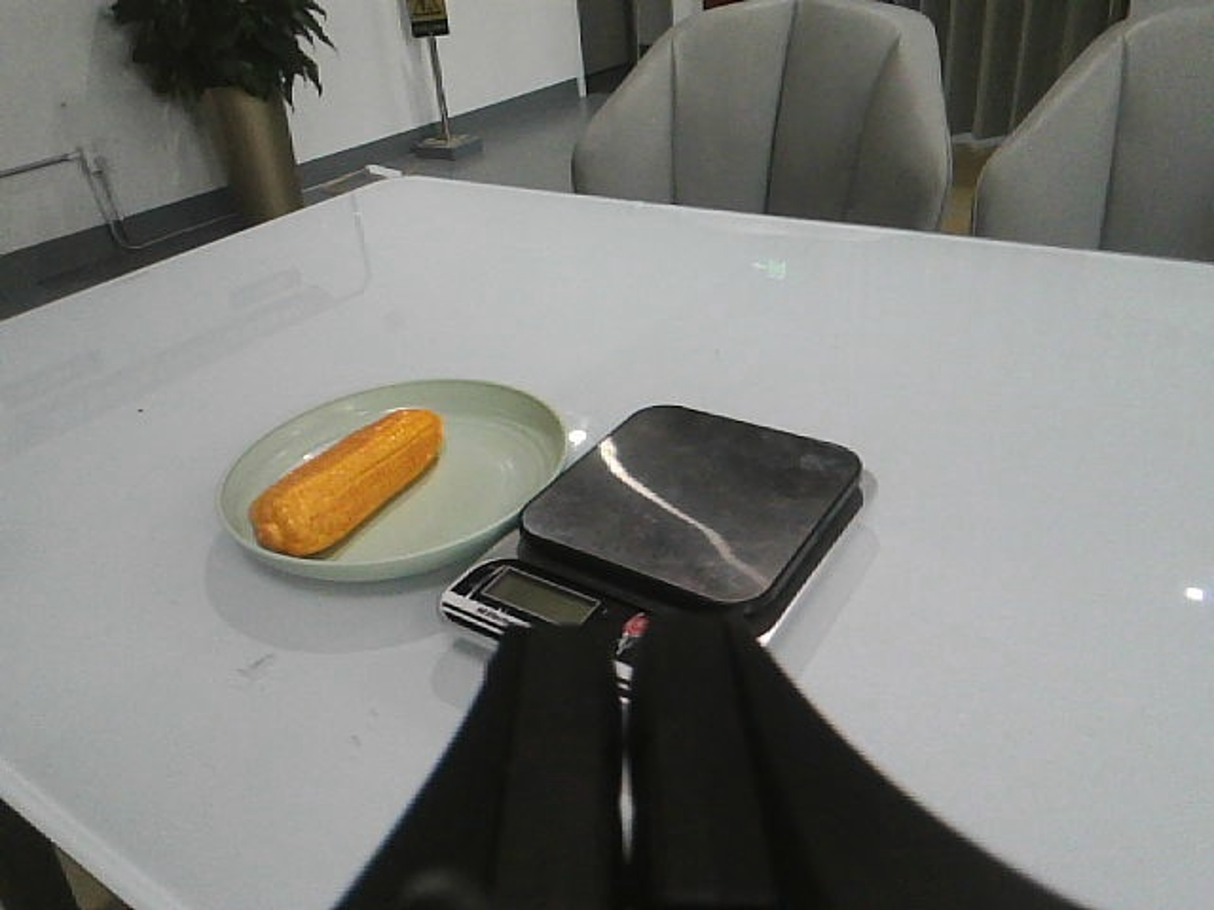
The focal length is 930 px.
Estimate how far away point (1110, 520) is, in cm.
48.3
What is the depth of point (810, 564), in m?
0.43
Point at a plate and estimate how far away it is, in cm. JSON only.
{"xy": [503, 436], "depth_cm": 58.8}
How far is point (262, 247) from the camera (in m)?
1.01
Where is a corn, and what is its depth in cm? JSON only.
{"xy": [334, 491], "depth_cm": 49.6}
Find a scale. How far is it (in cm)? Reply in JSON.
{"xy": [706, 512], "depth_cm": 45.1}
